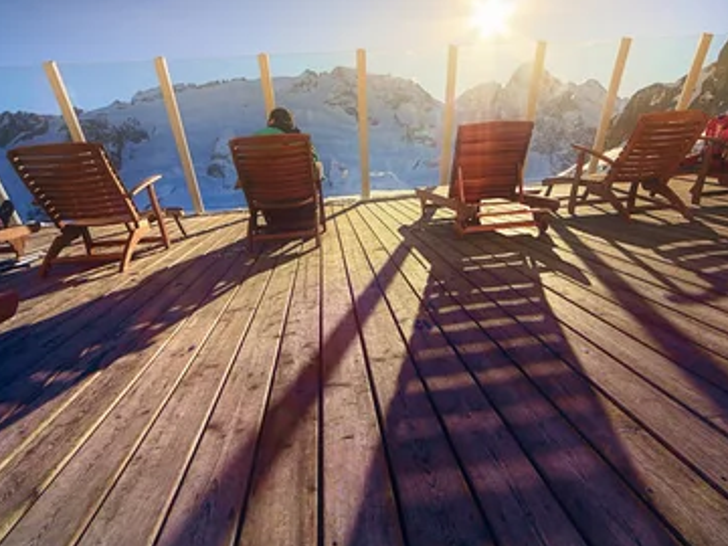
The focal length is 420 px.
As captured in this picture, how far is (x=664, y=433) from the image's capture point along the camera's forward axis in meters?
1.18

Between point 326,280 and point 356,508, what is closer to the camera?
point 356,508

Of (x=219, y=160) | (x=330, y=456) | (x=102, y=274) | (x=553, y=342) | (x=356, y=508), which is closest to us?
(x=356, y=508)

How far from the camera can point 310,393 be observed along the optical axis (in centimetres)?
152

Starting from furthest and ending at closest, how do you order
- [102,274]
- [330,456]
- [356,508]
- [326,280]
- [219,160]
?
[219,160] → [102,274] → [326,280] → [330,456] → [356,508]

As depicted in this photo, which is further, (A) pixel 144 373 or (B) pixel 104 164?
(B) pixel 104 164

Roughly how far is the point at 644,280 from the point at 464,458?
1.80 metres

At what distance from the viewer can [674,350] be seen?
159cm

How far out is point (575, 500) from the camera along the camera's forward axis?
994mm

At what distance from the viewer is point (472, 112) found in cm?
602

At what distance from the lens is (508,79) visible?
5.89 metres

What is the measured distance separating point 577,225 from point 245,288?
292 centimetres

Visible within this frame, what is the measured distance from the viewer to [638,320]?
186cm

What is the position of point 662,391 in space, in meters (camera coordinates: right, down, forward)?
(0.95, 0.37, 1.37)

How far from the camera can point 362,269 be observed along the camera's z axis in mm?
2914

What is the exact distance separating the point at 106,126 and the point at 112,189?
4546 millimetres

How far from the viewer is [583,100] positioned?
626cm

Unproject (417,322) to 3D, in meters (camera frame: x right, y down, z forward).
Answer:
(0.26, 0.22, 2.02)

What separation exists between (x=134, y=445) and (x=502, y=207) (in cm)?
424

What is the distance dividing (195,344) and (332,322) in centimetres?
64

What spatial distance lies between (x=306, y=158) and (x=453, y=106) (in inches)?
133

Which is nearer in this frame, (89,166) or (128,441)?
(128,441)

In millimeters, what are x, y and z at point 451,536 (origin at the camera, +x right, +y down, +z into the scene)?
(186, 544, 931)
